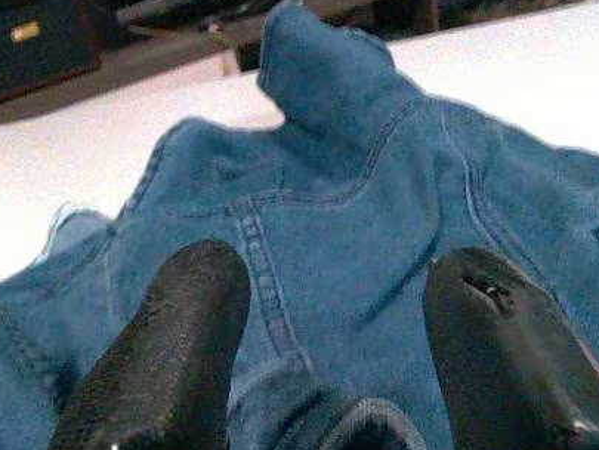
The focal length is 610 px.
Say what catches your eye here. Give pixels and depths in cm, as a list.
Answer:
- denim [374,199]: 27.8 cm

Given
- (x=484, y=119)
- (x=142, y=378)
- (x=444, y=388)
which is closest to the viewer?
(x=142, y=378)

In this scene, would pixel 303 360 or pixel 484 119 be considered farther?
pixel 484 119

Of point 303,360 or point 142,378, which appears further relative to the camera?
point 303,360

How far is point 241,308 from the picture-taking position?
0.095 metres

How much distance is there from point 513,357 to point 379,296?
161 millimetres

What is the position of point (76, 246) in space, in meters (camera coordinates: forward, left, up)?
(0.297, 0.112, -0.011)

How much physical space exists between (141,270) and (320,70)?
161 mm

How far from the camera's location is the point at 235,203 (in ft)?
0.980

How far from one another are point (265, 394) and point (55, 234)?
9.30 inches

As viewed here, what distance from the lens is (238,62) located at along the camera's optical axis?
1227 mm

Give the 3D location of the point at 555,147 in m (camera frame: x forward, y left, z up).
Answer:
(0.290, -0.123, 0.037)

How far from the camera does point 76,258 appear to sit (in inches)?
11.13

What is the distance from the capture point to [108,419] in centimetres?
6.0

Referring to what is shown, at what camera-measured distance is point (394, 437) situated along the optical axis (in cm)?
11.1

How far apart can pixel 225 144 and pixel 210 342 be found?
0.281 meters

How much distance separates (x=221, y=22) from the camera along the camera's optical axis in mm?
1248

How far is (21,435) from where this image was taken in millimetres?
166
